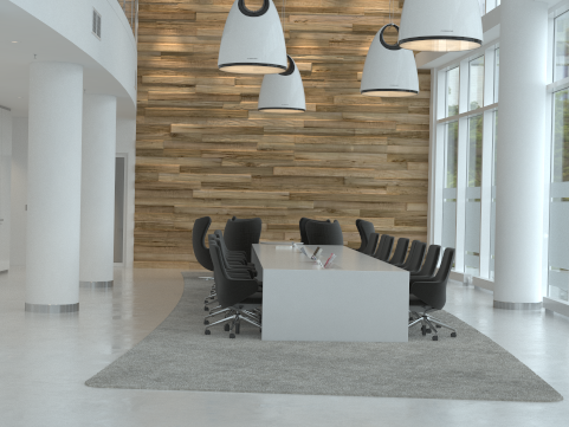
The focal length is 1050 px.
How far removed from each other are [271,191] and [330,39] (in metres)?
3.40

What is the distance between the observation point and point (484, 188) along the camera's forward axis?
732 inches

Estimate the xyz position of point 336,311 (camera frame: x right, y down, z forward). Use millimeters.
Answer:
(532, 1003, 10713)

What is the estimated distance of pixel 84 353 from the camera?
9.63 m

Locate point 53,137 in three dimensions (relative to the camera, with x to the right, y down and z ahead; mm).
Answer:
(-2839, -931, 12917)

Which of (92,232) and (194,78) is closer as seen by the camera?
(92,232)

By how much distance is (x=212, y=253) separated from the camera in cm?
1094

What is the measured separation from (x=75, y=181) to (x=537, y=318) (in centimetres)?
613

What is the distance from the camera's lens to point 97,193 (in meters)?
16.7

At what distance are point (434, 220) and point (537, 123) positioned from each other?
7263 mm

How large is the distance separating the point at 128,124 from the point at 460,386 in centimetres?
1485

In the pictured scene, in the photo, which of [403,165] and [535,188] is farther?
[403,165]

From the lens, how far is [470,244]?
1981 centimetres

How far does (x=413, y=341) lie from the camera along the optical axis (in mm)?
10839

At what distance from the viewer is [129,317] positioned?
12.6m

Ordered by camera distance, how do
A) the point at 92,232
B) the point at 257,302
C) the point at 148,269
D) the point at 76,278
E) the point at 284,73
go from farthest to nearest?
the point at 148,269, the point at 284,73, the point at 92,232, the point at 76,278, the point at 257,302

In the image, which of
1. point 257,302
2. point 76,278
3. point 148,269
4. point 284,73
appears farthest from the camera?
point 148,269

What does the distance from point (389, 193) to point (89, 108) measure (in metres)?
7.59

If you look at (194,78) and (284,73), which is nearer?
(284,73)

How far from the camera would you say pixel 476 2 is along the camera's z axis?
35.1 ft

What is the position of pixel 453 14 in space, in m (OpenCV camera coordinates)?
(1.69, -1.99, 10.51)

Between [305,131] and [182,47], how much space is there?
3103 mm

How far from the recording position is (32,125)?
1301cm
